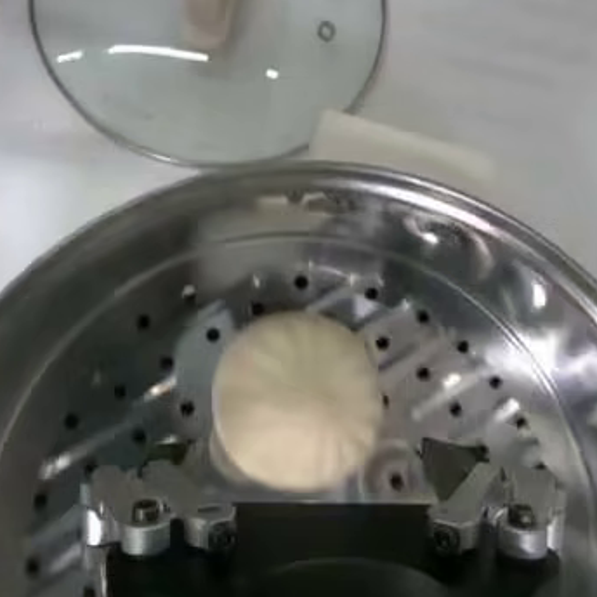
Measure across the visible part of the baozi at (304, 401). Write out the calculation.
Physical size ≈ 7.2 cm
Edges: (210, 398), (383, 404)
Size in pixels = √((383 - 210)² + (404 - 398)²) = 173 px
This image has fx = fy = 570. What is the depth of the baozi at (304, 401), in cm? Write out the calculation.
Depth = focal length · physical size / size in pixels = 570 · 7.2 / 173 = 23.7 cm
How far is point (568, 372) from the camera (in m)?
0.255
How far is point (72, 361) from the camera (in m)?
0.259
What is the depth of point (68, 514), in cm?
25.2
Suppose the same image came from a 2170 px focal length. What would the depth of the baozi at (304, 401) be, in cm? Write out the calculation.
Depth = focal length · physical size / size in pixels = 2170 · 7.2 / 173 = 90.3 cm
